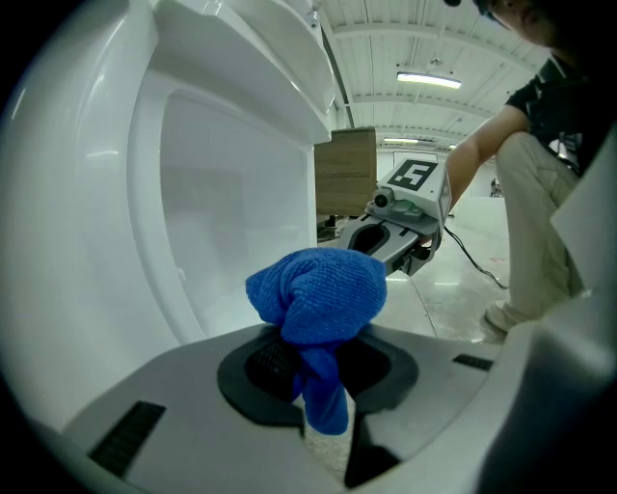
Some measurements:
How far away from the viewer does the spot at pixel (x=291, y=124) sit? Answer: 6.9 inches.
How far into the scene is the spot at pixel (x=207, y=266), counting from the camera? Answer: 10.0 inches.
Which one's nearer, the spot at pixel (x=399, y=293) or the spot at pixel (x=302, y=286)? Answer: The spot at pixel (x=302, y=286).
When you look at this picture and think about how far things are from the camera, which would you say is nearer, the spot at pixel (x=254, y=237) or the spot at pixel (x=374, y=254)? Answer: The spot at pixel (x=374, y=254).
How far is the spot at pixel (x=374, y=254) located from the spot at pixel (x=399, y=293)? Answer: 14.7 inches.
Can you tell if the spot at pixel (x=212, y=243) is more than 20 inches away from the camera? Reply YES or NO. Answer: NO.
